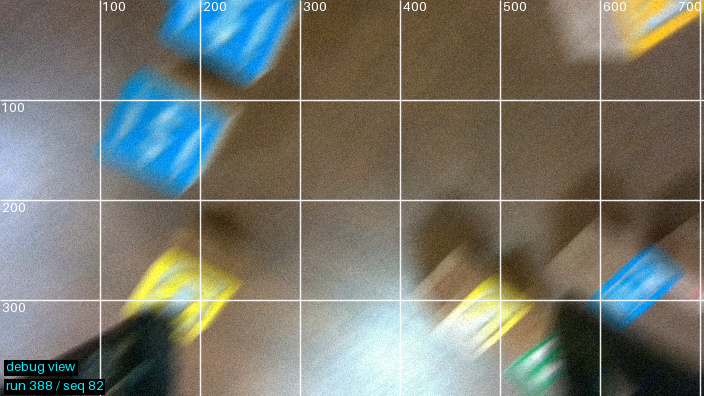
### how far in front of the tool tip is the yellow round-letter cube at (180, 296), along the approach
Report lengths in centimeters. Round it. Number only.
4

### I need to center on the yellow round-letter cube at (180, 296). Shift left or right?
left

